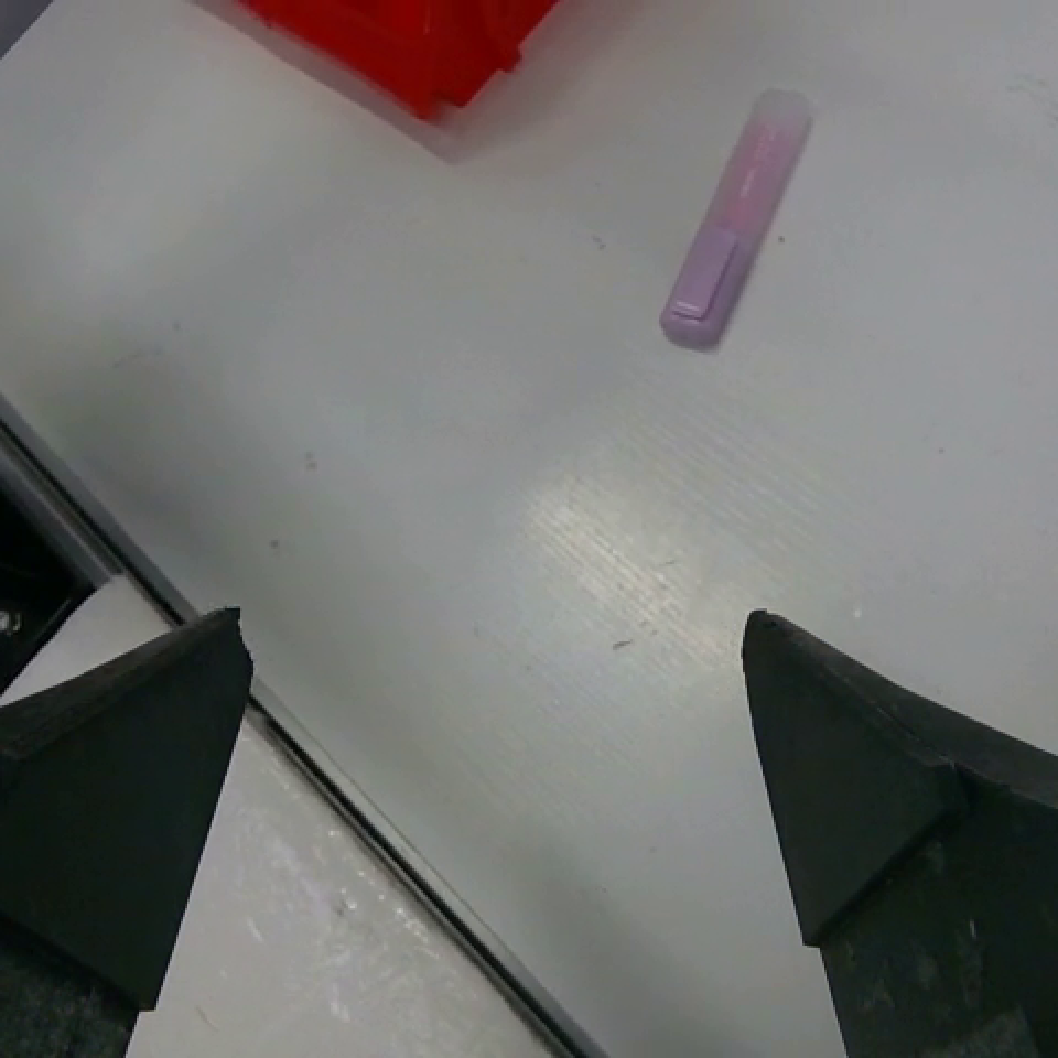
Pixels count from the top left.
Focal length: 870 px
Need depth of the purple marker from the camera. 343 millimeters.
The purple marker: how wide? 24 millimeters.
